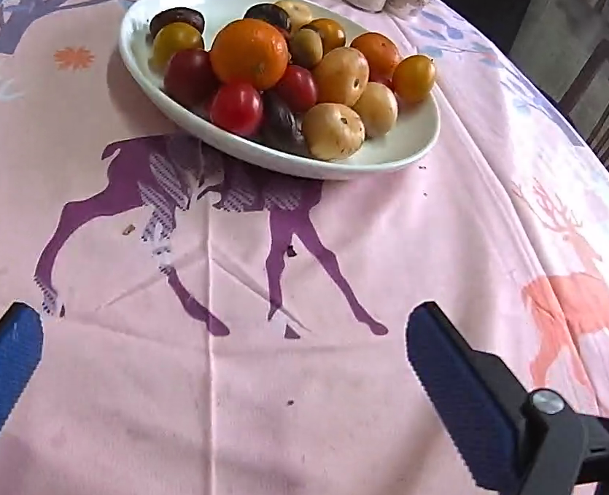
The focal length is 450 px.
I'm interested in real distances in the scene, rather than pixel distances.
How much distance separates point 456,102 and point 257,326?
0.347 m

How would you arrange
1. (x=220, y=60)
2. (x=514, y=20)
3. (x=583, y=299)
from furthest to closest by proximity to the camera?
(x=514, y=20)
(x=583, y=299)
(x=220, y=60)

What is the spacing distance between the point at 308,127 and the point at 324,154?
20mm

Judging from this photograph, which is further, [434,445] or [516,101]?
[516,101]

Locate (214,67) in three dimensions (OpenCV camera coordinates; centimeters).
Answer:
(-5.1, -10.5, 24.3)

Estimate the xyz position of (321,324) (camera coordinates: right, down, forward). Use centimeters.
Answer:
(0.9, 3.9, 22.6)

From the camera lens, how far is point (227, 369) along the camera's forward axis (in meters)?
0.193

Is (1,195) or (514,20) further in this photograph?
(514,20)

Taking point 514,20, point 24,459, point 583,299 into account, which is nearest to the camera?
point 24,459

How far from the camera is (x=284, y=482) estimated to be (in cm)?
17.0

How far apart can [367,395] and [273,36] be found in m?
0.201

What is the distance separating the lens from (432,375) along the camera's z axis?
10.6cm

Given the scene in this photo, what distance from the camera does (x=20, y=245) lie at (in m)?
0.187

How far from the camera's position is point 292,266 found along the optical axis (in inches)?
9.56

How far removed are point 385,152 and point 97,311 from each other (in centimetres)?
22.6

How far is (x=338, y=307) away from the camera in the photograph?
237 millimetres

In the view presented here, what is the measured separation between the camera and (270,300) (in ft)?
0.738

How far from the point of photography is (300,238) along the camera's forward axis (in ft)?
0.842

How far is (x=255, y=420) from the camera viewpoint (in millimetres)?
183

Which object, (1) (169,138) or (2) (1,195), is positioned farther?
(1) (169,138)

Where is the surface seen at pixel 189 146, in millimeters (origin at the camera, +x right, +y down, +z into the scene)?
(-71, -63, 270)

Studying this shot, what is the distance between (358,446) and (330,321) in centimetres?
6.6

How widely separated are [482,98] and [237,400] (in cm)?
42.8
